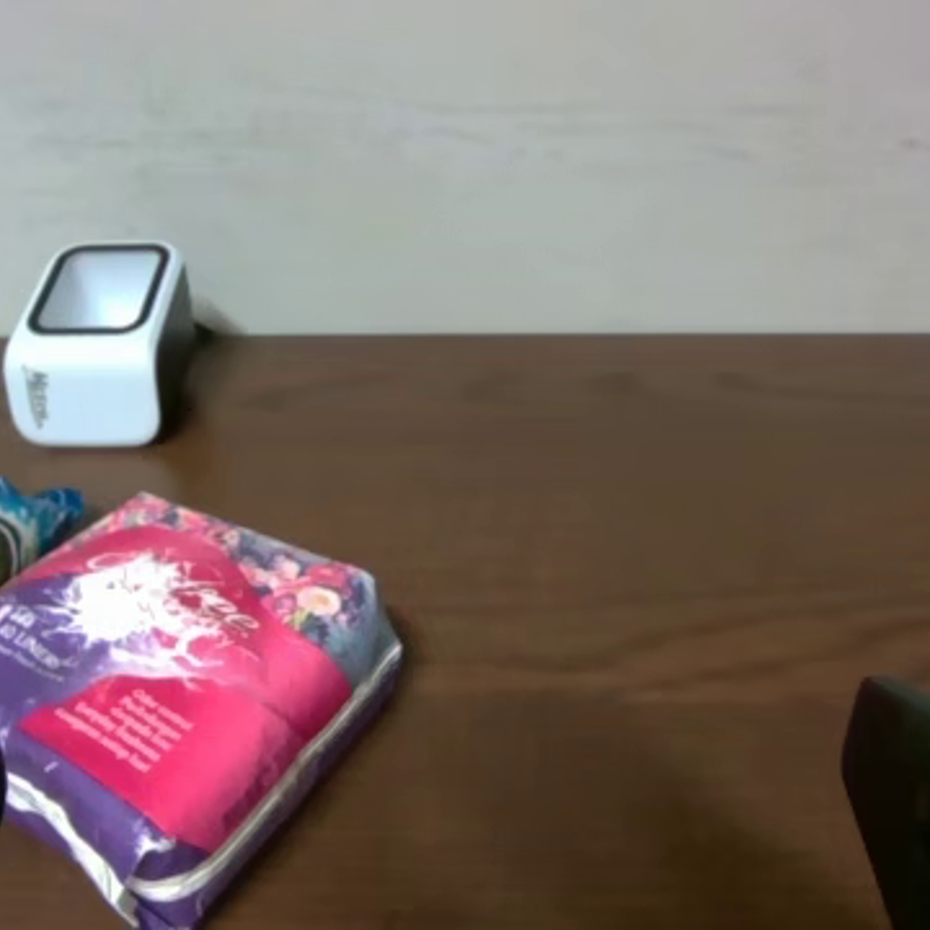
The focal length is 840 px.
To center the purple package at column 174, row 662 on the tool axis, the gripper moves 7.1 cm left and 9.0 cm down.
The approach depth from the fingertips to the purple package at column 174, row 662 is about 13.4 cm.
